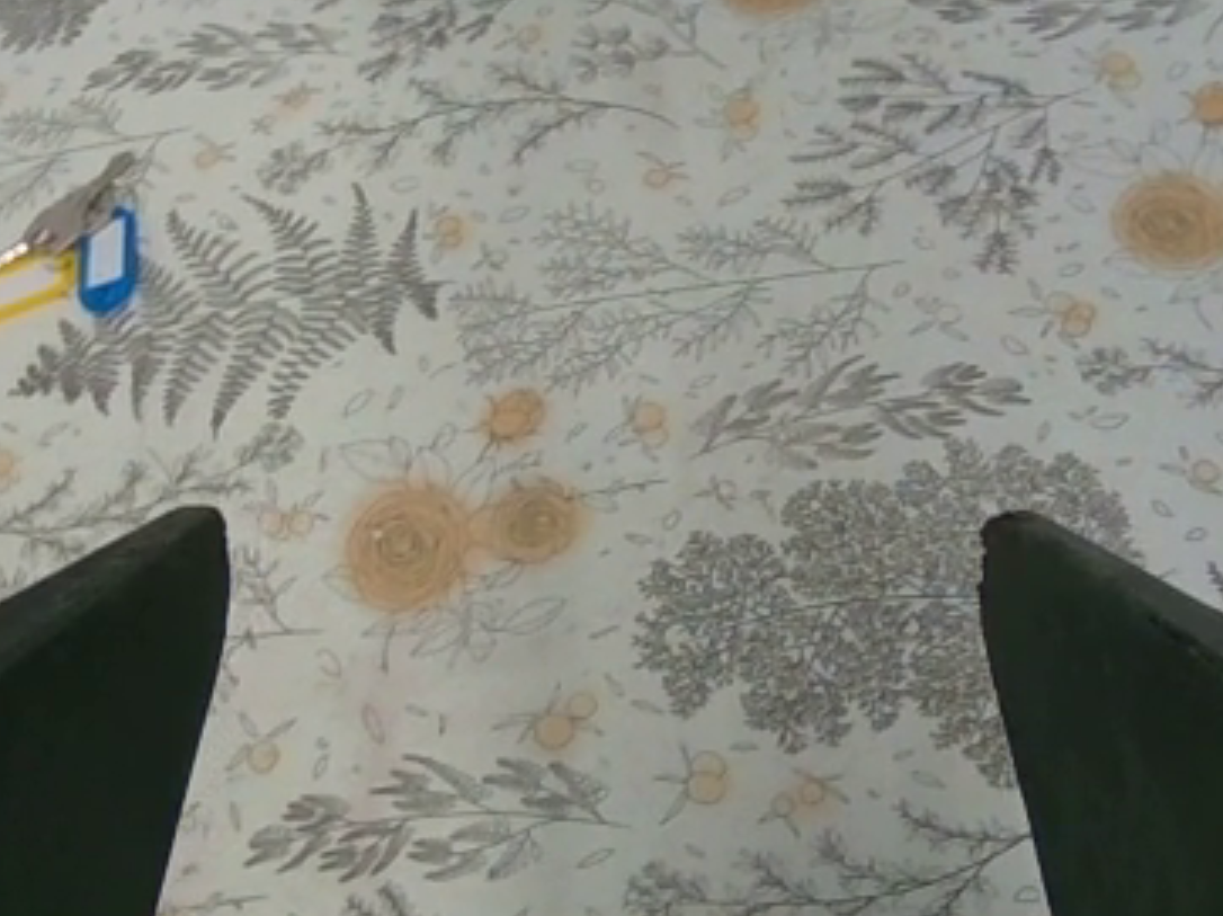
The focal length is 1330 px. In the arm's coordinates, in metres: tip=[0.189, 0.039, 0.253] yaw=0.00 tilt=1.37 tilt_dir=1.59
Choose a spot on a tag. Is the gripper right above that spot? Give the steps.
Tag: pixel (109, 265)
Going straight down, the gripper lands at: (720, 874)
Offset right in the image ≈ -0.217 m
Offset up in the image ≈ 0.217 m
Image right, in the arm's axes = (cos(yaw), sin(yaw)) = (cos(0.00), sin(0.00)) = (1.000, 0.000)
Image up, in the arm's axes = (-sin(yaw), cos(yaw)) = (0.000, 1.000)
Move = offset right × image right + offset up × image up = -0.217 × (1.000, 0.000) + 0.217 × (0.000, 1.000) = (-0.217, 0.217) m
Target = tip + move = (0.189, 0.039) + (-0.217, 0.217) = (-0.028, 0.256) m
Distance to move = √((-0.217)² + 0.217²) = 0.307 m
Lined up (within 0.02 m)? 0.307 ≥ 0.02, so no
